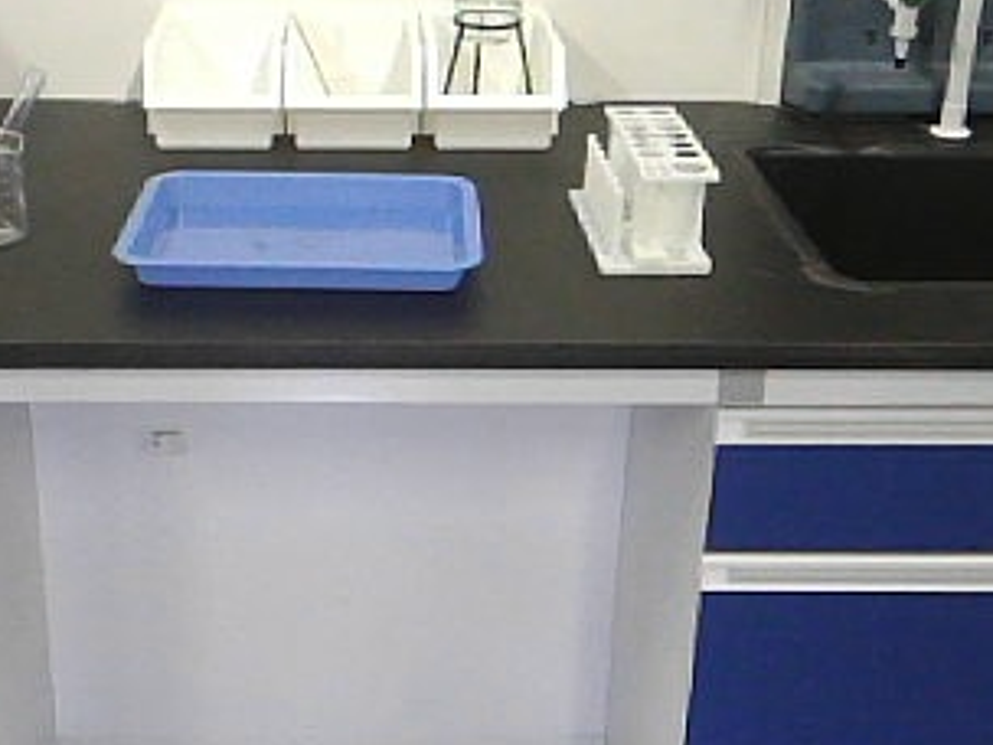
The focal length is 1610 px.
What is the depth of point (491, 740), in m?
1.925
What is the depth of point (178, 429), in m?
1.765
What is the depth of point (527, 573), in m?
1.830
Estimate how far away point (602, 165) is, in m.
1.564
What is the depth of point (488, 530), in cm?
180.8
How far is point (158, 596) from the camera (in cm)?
185.9
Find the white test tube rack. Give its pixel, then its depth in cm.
(641, 204), 146.1 cm
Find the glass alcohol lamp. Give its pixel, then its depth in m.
(488, 11), 1.888 m
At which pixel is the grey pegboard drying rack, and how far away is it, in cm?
(873, 24), 188.8 cm
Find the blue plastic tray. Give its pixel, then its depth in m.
(325, 220), 1.600 m
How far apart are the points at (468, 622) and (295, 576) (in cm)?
20.8
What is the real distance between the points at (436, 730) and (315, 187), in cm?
69.4
